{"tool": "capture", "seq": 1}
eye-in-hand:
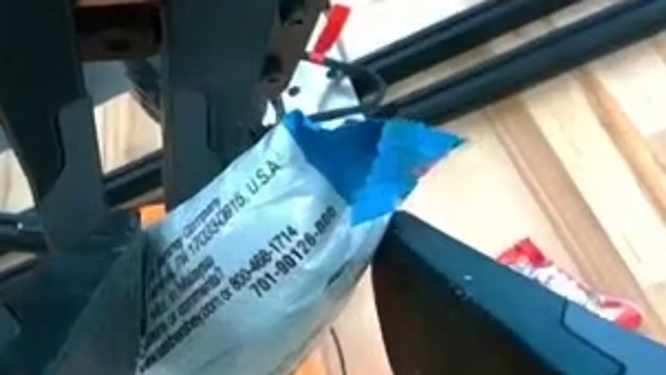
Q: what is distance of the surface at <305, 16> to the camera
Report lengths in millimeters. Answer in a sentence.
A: The camera is separated from the surface at <305, 16> by 128 millimeters.
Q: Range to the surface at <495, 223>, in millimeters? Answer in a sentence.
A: The camera is separated from the surface at <495, 223> by 435 millimeters.
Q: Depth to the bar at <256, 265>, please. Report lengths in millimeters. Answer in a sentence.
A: In camera coordinates, the bar at <256, 265> has a depth of 96 millimeters.
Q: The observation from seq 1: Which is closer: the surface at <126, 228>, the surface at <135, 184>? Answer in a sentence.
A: Of the surface at <126, 228> and the surface at <135, 184>, the camera is closer to the surface at <126, 228>.
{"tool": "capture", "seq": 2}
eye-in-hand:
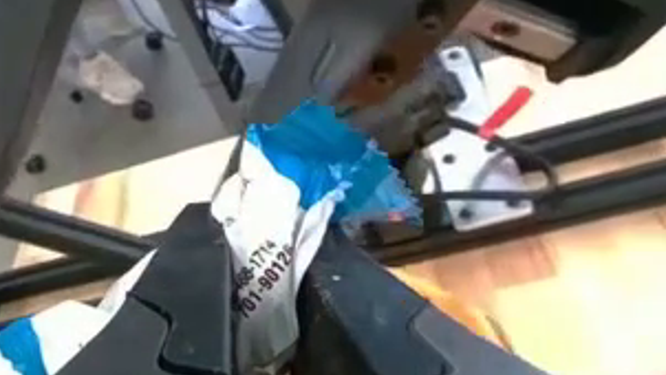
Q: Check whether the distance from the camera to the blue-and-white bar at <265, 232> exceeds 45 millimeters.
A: yes
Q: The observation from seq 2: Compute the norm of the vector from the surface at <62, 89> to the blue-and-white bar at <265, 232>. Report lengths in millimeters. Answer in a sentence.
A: The distance separating the surface at <62, 89> and the blue-and-white bar at <265, 232> is roughly 2575 millimeters.
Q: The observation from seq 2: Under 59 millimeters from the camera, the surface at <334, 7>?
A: no
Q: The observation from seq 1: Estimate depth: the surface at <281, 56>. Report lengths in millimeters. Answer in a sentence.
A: In camera coordinates, the surface at <281, 56> has a depth of 136 millimeters.
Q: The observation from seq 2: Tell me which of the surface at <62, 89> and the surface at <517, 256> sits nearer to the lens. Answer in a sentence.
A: Between the surface at <62, 89> and the surface at <517, 256>, the one closer to the camera is the surface at <517, 256>.
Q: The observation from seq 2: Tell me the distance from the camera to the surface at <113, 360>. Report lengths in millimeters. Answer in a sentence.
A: In camera coordinates, the surface at <113, 360> has a depth of 61 millimeters.
